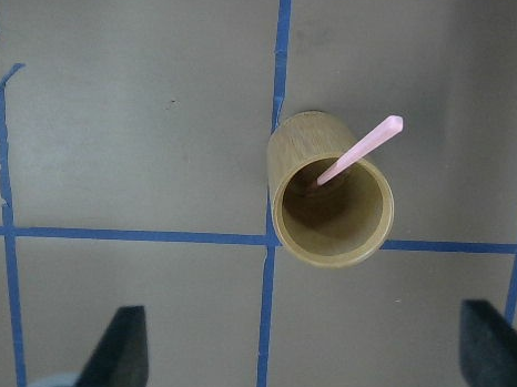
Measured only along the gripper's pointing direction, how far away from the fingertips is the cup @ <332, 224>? Roughly 23.4 cm ahead of the tips.
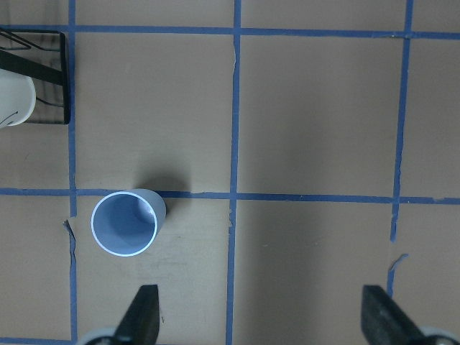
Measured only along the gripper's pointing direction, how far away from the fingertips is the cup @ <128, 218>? Roughly 31.5 cm ahead of the tips.
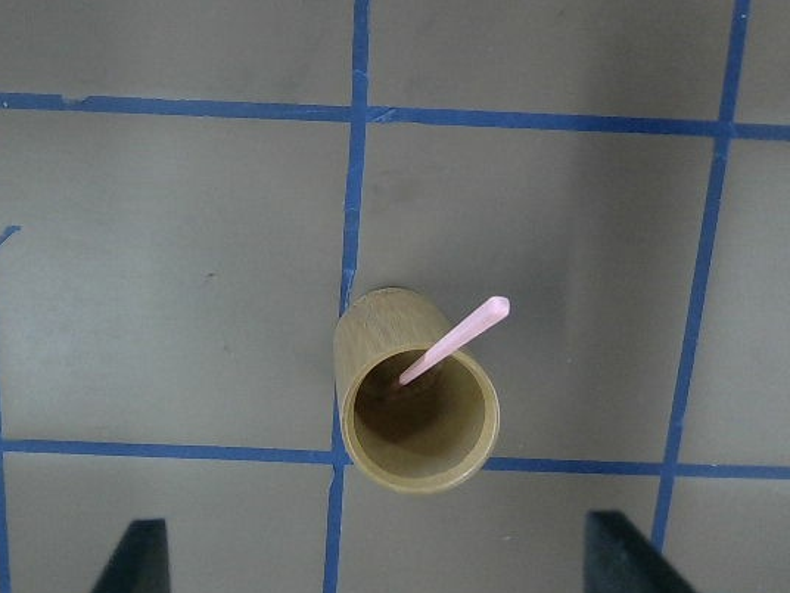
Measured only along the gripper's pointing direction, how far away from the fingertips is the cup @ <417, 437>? Roughly 24.0 cm ahead of the tips.
